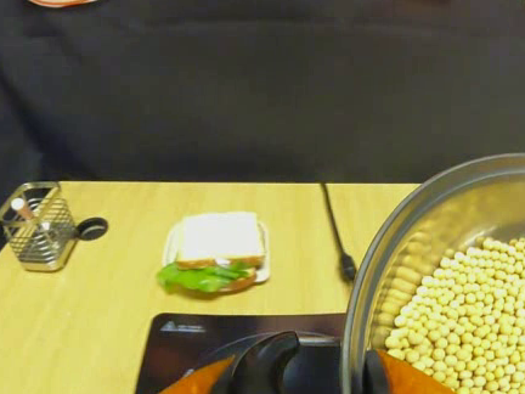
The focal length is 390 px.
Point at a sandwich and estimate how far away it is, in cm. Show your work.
Location: (216, 259)
Edges: (174, 252), (265, 252)
Apparent span = 265 - 174 = 91 px
True span: about 11.5 cm
Distance from the camera = focal length * true span / apparent span = 390 * 11.5 / 91 = 49.3 cm
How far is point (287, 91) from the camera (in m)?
0.631
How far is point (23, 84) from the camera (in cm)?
59.5
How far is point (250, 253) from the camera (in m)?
0.475
